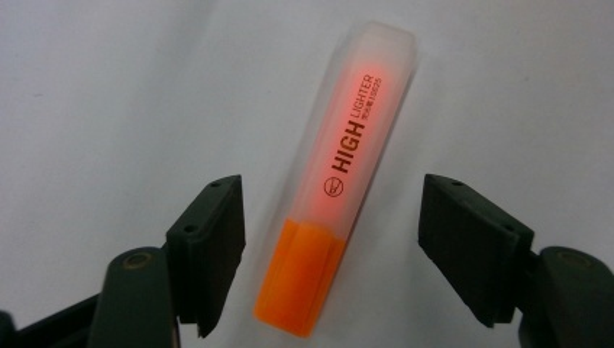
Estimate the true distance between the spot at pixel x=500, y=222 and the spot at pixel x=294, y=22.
4.4 inches
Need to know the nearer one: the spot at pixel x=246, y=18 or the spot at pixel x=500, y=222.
the spot at pixel x=500, y=222
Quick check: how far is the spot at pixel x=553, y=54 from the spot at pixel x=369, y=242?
4.2 inches
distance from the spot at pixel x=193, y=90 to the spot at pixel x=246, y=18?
1.5 inches
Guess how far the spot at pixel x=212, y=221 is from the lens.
2.8 inches
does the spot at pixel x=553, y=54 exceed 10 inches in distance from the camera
no
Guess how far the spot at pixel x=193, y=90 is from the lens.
5.4 inches
